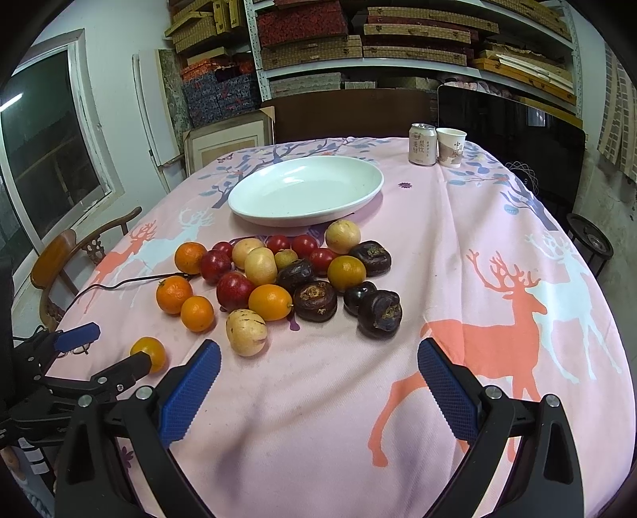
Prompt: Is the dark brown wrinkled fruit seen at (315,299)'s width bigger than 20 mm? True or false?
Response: True

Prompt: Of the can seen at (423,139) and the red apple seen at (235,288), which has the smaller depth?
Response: The red apple

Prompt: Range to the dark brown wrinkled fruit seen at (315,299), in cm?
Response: 22.2 cm

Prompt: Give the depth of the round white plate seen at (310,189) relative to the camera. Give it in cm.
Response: 41.7 cm

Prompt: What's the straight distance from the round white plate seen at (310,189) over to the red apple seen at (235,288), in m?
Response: 0.258 m

